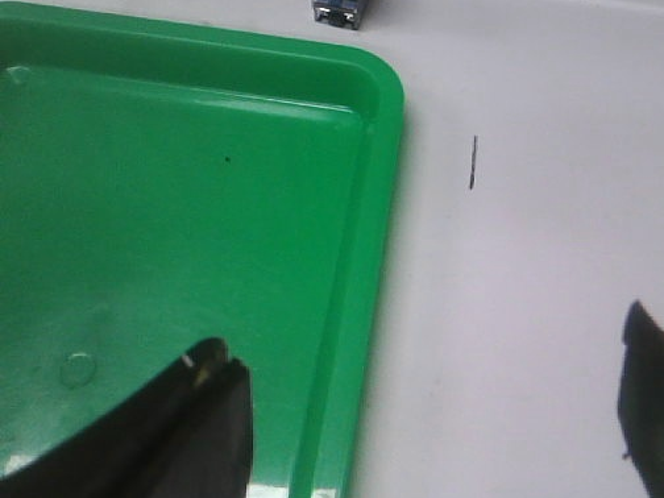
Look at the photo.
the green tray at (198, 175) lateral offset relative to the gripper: 0.126 meters to the left
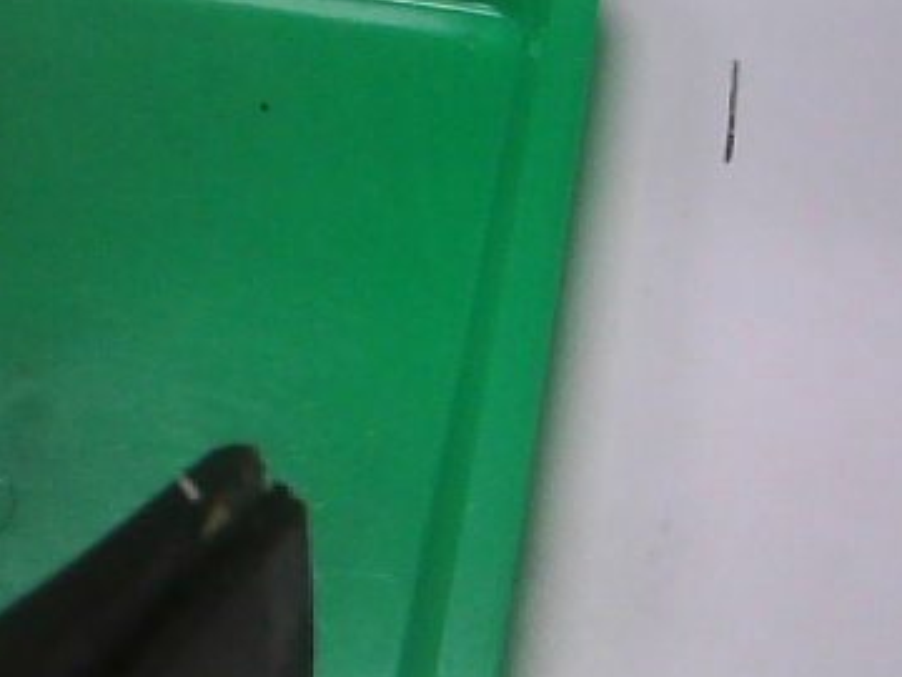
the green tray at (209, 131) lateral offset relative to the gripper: 0.126 meters to the left
